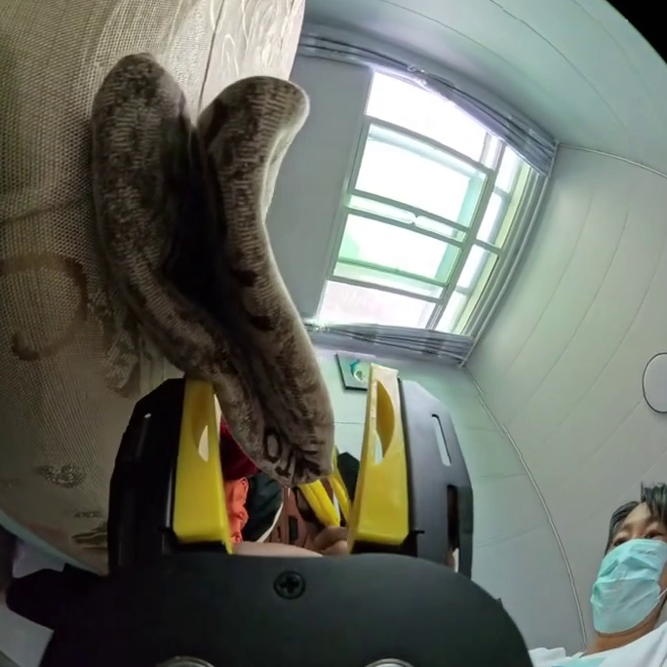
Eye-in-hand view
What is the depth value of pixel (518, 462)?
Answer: 2.49 metres
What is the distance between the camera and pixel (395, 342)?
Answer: 3.41 metres
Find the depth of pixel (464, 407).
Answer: 3.09 metres
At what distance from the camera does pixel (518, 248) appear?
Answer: 3.02 metres
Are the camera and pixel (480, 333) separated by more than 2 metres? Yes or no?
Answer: yes
